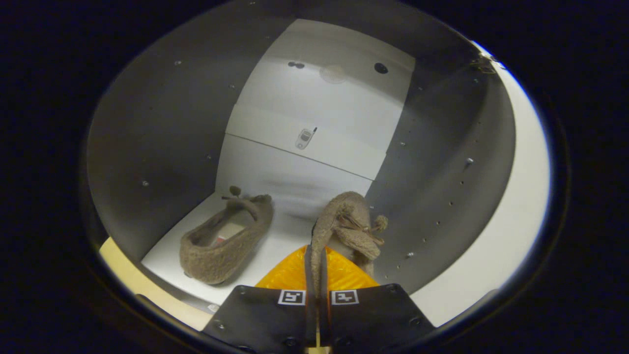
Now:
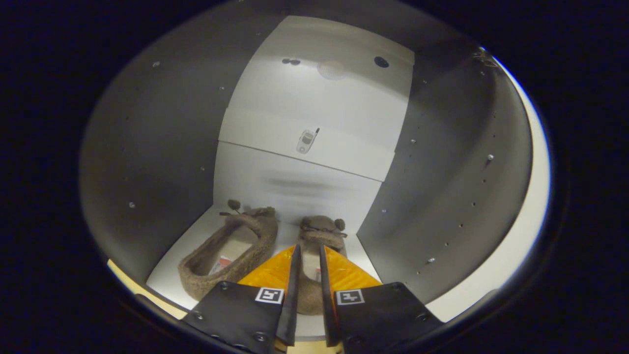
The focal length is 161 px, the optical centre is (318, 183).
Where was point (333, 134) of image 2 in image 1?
[329, 134]
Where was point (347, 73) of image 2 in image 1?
[347, 77]
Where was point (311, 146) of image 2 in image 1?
[308, 143]
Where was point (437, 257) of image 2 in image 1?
[415, 252]
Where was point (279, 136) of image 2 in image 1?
[281, 133]
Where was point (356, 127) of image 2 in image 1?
[351, 128]
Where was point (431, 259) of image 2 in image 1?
[410, 254]
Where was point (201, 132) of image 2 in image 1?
[210, 124]
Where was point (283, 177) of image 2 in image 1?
[281, 170]
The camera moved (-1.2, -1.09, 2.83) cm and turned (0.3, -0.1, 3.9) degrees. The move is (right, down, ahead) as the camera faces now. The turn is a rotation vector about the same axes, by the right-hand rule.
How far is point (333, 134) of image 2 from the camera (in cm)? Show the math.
Same point in image 1: (329, 134)
Lens distortion: too large to triangulate
Depth ≈ 29.3 cm
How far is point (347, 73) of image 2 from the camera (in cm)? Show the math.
Same point in image 1: (347, 77)
Lens distortion: too large to triangulate
Depth ≈ 25.7 cm
